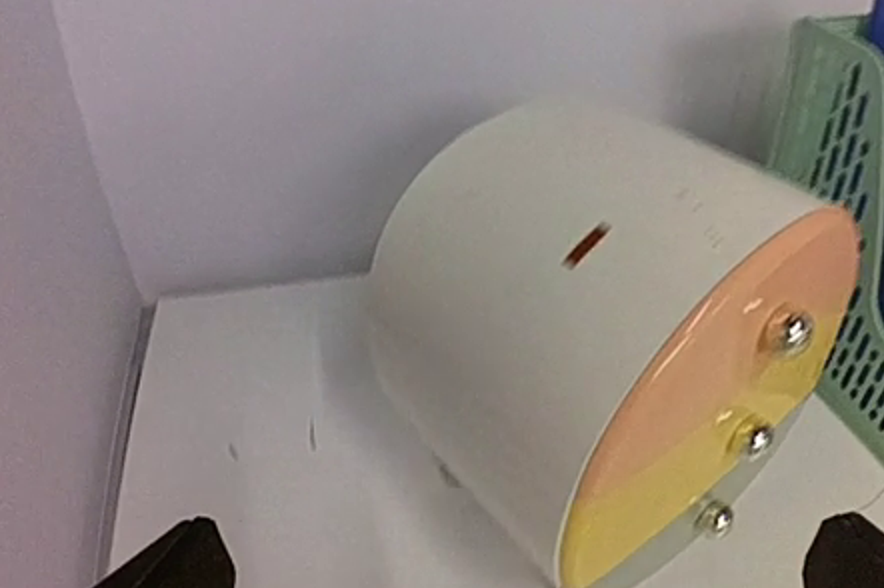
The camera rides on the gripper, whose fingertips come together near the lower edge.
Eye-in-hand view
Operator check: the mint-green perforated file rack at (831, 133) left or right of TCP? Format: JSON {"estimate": "right"}
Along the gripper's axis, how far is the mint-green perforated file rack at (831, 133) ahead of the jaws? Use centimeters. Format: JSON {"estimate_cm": 37.9}
